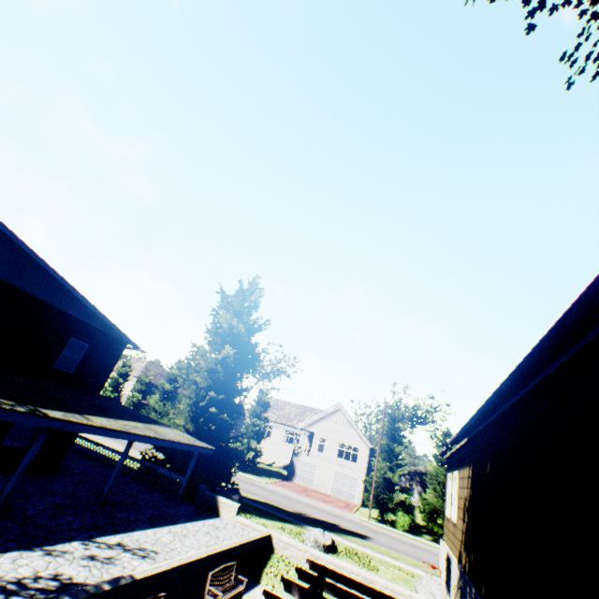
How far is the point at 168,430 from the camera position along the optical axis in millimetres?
16641

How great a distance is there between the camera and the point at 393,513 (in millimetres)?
31047

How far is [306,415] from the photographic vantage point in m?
51.9

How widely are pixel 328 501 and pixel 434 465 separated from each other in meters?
12.6

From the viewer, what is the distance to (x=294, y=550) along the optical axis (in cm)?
1440

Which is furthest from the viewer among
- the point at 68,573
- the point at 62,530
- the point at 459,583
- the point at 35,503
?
the point at 35,503

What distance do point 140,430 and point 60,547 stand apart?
5.43 meters

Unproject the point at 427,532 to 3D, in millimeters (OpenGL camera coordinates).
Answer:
(14157, -25772, -33188)

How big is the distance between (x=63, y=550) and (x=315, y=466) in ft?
120

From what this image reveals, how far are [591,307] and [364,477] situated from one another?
140 ft

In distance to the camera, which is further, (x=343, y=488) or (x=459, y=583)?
(x=343, y=488)

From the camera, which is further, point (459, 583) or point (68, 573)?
point (459, 583)

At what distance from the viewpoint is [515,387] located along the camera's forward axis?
4309 millimetres

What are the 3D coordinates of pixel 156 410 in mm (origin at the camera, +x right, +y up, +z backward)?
(-21773, -16919, -45688)

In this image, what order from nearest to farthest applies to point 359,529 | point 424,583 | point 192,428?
point 424,583
point 192,428
point 359,529

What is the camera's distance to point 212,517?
51.4 feet

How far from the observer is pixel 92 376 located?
53.1ft

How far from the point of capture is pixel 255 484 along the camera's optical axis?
31.4 meters

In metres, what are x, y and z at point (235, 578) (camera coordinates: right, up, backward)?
(-2.61, -11.38, -12.20)

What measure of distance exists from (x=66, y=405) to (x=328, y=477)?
35943mm

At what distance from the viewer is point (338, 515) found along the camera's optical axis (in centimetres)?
2808

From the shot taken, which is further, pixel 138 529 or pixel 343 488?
pixel 343 488

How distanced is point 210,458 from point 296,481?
82.2 feet
